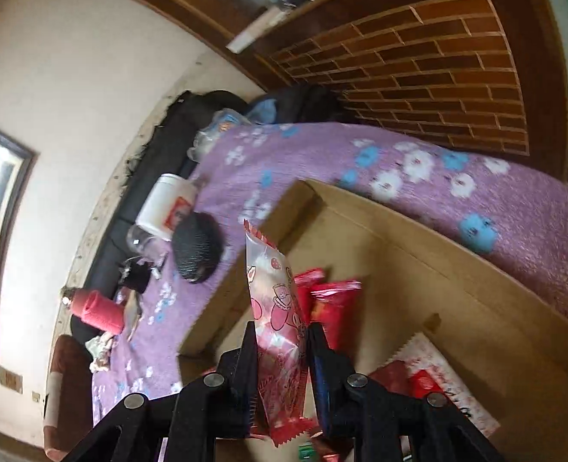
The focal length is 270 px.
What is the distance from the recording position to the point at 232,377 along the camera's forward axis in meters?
0.08

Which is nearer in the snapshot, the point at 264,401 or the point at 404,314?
the point at 264,401

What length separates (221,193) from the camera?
0.40m

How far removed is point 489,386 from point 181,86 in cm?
180.8

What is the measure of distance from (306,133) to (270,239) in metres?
0.16

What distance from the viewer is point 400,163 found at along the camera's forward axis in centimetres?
17.5

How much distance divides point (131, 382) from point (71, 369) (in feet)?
5.00

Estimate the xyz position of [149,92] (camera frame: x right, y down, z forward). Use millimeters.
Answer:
(-819, -886, 1322)

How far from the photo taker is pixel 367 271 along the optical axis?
6.76 inches

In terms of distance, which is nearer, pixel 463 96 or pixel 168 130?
pixel 463 96

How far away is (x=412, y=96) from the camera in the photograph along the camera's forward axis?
70.7 cm

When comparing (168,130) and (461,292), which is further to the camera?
(168,130)

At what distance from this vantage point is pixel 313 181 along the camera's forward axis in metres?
0.20

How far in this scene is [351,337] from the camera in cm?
15.4

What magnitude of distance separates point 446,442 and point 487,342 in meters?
0.08

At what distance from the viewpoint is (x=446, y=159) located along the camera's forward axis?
15.0 centimetres

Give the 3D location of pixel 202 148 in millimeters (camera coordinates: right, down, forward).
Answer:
(-356, -368, 1088)
